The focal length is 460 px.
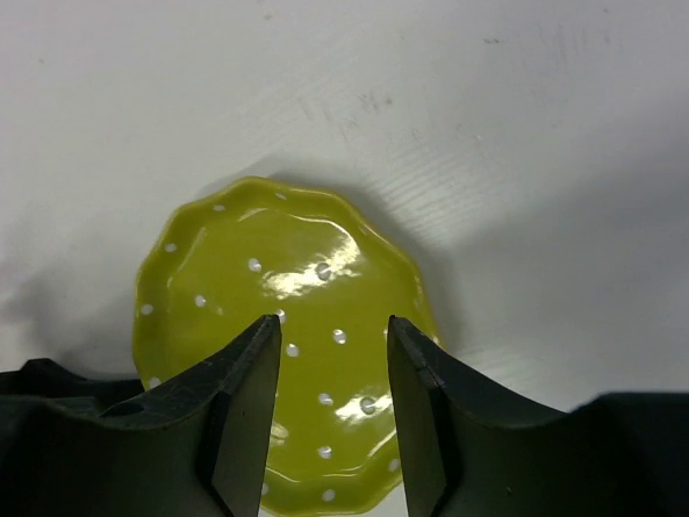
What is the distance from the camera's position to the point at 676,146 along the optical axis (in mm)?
196

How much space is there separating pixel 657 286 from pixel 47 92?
38.5 centimetres

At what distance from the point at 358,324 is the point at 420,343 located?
13.8cm

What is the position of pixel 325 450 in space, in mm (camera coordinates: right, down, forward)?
(-11, 112, 265)

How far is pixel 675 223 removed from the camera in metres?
0.199

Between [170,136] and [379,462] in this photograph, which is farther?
[170,136]

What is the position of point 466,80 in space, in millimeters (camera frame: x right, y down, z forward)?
(58, -85, 220)

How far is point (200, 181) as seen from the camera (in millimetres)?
278

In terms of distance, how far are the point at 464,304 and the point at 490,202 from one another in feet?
0.173

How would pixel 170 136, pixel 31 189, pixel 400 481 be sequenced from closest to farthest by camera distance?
pixel 400 481
pixel 170 136
pixel 31 189

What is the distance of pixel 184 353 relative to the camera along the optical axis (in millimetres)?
288

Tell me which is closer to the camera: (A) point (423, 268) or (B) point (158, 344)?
(A) point (423, 268)

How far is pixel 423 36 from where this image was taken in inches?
8.82

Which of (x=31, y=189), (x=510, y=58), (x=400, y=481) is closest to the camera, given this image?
(x=510, y=58)

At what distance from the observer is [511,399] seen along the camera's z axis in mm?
80

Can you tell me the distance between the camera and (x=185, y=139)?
0.278 metres

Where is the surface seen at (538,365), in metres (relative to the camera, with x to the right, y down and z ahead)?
(0.095, 0.052, 0.226)

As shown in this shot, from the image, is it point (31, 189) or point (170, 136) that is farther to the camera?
point (31, 189)

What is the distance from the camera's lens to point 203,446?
64 mm

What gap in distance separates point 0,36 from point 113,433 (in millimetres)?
397

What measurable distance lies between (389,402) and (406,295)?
0.203ft

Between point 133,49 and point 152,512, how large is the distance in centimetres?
30.1

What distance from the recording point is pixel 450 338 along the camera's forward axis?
0.239 metres
